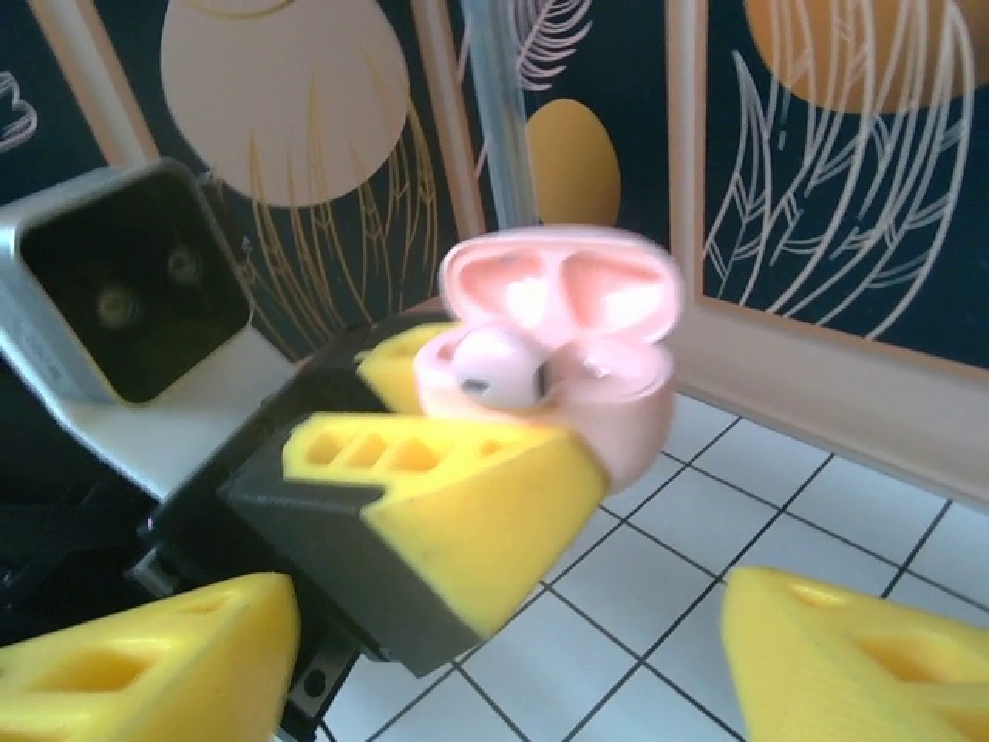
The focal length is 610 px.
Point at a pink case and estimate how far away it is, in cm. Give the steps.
Position in the image: (595, 292)
Edges: (534, 422), (587, 227)
Size in the image = √((587 − 534)² + (422 − 227)²) = 202 px
Real size ≈ 3.8 cm
Distance from the camera = focal length × real size / size in the image = 610 × 3.8 / 202 = 11.5 cm
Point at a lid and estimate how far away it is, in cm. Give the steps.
Position in the image: (558, 282)
Edges: (441, 285), (682, 285)
Size in the image = 682 − 441 = 241 px
Real size ≈ 4.8 cm
Distance from the camera = focal length × real size / size in the image = 610 × 4.8 / 241 = 12.1 cm
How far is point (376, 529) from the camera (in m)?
0.10
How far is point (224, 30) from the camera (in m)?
0.57
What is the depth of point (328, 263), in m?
0.71
